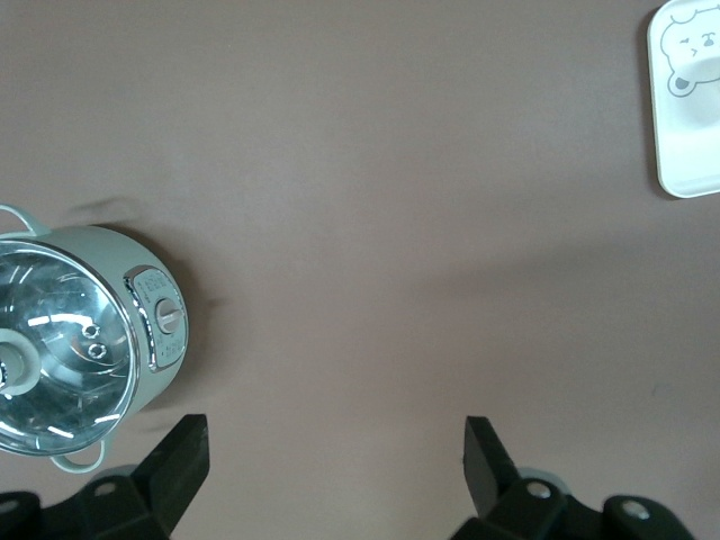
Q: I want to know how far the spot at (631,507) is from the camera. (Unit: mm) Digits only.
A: 100
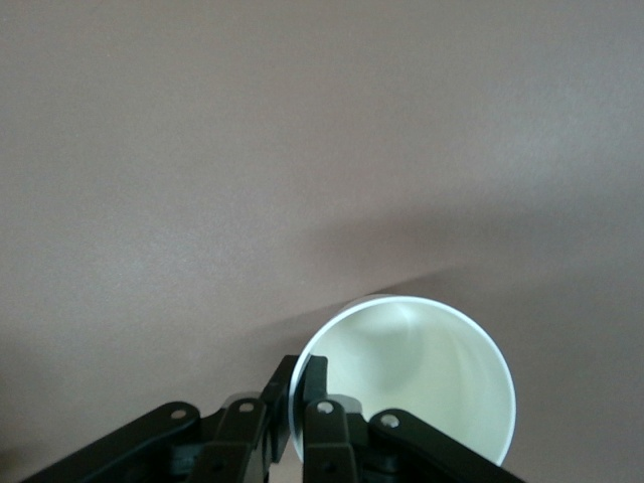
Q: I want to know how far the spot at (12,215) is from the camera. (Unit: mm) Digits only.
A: 222
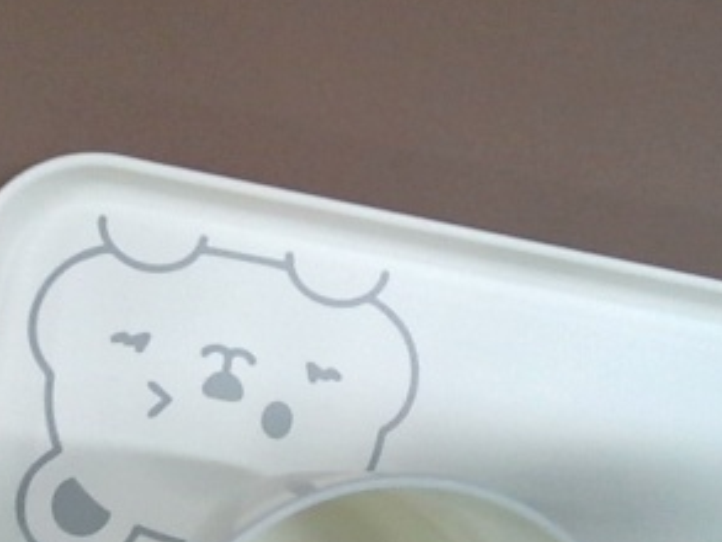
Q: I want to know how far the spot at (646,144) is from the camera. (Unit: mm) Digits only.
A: 294
